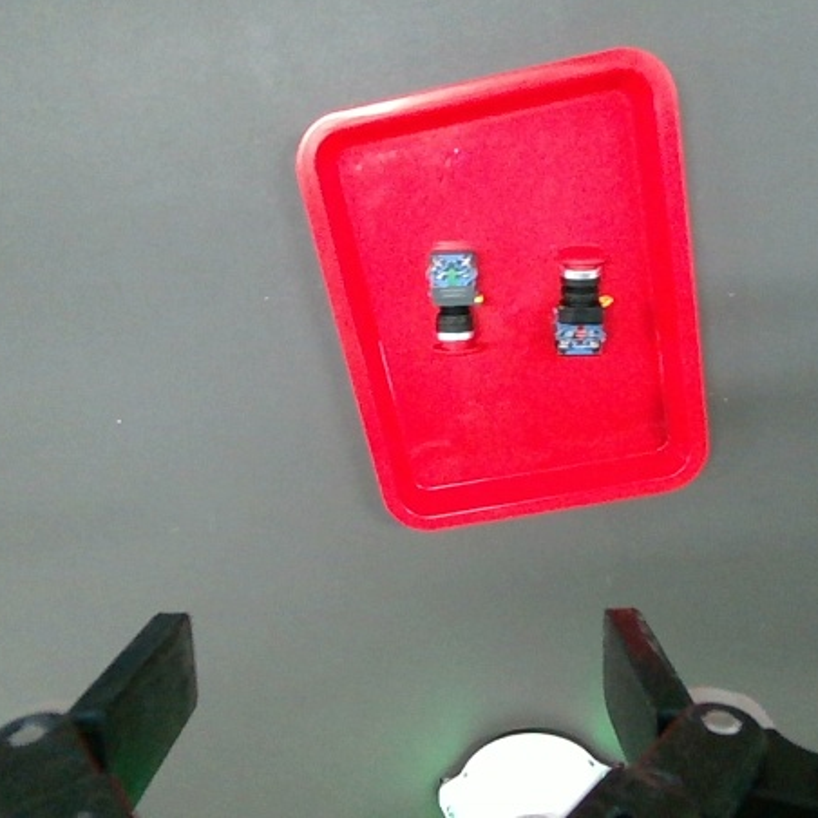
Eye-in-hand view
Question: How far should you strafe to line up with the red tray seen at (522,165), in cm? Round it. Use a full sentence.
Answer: Seen from the wrist camera, the red tray seen at (522,165) is offset from the fingertips by 7 cm right.

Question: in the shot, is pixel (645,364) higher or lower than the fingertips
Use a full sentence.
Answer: In the shot, pixel (645,364) appears higher than the fingertips.

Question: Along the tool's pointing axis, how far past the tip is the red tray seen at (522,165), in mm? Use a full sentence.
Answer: Along the gripper's pointing direction, the red tray seen at (522,165) lies ahead of the fingertips by 370 mm.

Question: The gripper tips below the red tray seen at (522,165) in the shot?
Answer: Yes.

